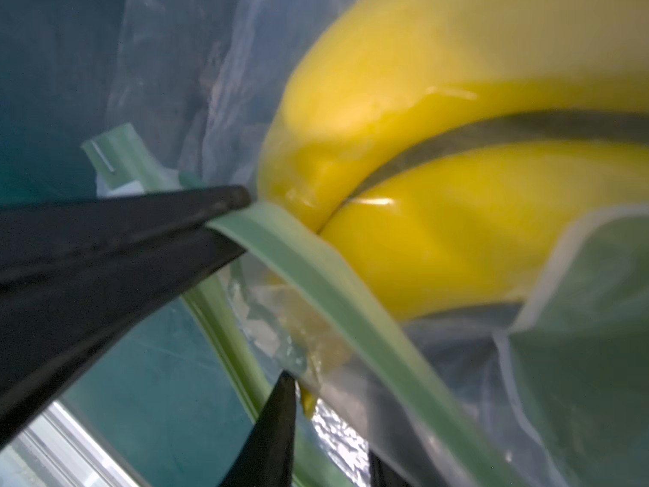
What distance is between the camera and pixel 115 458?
0.163 m

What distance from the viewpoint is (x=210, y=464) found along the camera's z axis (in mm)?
143

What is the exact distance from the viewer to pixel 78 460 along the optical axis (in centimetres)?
17.4

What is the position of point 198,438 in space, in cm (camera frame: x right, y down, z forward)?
(-6.0, 8.6, 14.1)

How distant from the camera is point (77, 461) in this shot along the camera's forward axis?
0.572 feet

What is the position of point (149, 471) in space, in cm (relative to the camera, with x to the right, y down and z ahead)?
(-9.4, 11.3, 15.9)

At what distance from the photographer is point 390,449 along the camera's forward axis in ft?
0.220

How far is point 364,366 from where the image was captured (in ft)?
0.284

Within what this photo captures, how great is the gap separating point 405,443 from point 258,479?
0.032 metres

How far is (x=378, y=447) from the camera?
0.230ft

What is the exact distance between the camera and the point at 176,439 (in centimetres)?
14.6

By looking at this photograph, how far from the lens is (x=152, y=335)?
0.439ft

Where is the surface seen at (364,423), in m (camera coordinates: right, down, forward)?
(0.011, 0.047, 0.084)

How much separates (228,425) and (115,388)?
0.068 m
